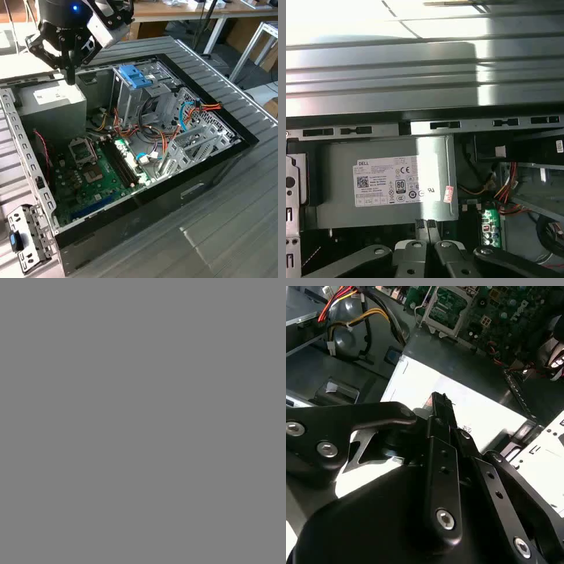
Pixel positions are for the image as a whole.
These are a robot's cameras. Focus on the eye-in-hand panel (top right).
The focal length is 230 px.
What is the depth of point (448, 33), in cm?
38.3
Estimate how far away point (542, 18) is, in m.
0.389
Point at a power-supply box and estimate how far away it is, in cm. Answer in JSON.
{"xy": [388, 179], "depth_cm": 20.8}
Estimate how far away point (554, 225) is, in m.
0.311
